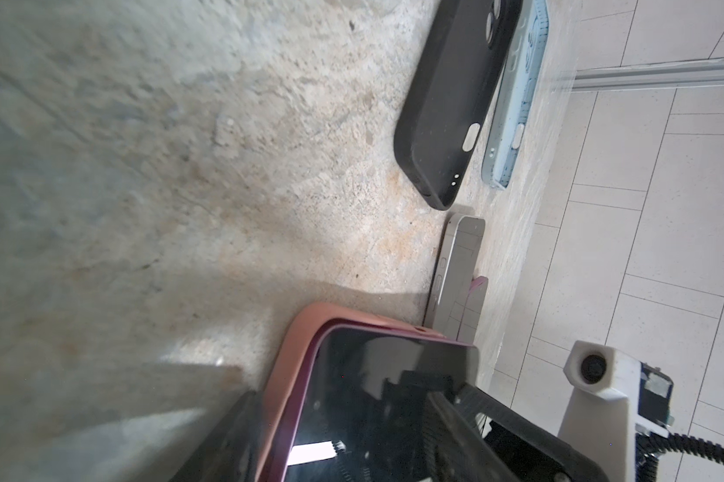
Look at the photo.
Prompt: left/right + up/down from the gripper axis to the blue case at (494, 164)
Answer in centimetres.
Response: The sideways and vertical offset from the gripper's axis to the blue case at (494, 164) is 12.8 centimetres right and 3.0 centimetres up.

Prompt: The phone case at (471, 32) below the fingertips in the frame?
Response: No.

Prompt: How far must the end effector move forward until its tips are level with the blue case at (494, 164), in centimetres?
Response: The blue case at (494, 164) is 18.0 centimetres ahead.

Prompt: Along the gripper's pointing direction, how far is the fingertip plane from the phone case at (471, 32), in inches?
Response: Close to 5.4 inches.

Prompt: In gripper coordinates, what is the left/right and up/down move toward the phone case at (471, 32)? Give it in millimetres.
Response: The gripper should go 75 millimetres right and 111 millimetres up.

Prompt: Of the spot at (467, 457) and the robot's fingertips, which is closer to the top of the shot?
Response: The robot's fingertips are closer to the top edge than the spot at (467, 457).

